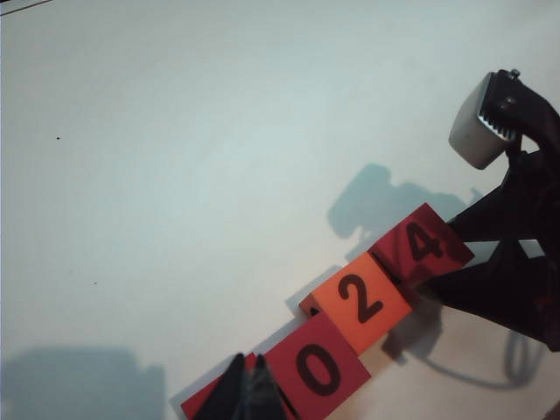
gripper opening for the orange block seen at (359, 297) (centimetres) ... 5.0
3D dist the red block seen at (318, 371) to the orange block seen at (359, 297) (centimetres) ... 5.4
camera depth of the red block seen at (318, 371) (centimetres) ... 24.5
